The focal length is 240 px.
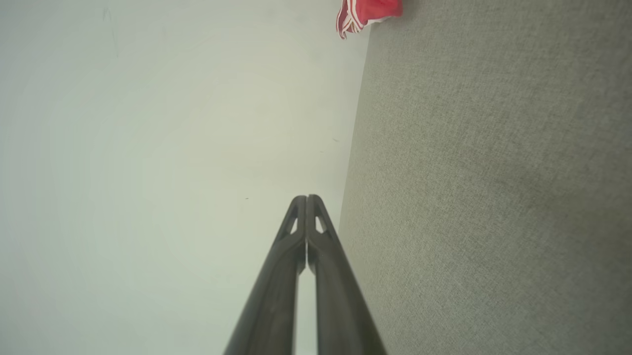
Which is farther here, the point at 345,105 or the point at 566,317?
the point at 345,105

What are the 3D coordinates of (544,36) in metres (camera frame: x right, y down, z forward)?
(0.124, -0.087, 0.126)

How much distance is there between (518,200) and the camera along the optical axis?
0.14 meters

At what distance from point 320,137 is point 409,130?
340mm

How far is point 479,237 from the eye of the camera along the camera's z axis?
0.16 meters

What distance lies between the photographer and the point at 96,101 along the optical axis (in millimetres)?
468

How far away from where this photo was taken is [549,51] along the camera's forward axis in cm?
12.3

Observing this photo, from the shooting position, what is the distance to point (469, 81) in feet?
0.58

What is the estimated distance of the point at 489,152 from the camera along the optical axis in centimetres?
15.8

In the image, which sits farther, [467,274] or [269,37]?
[269,37]

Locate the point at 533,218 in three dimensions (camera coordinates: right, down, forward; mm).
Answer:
(119, 13, 131)

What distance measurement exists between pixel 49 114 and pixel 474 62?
0.72 metres

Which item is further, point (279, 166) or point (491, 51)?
point (279, 166)

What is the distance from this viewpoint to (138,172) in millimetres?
531

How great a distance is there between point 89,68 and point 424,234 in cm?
64.7

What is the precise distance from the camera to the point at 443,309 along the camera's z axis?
7.58 inches

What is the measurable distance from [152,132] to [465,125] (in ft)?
1.86

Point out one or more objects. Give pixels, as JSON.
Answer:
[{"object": "garment", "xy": [368, 12]}]
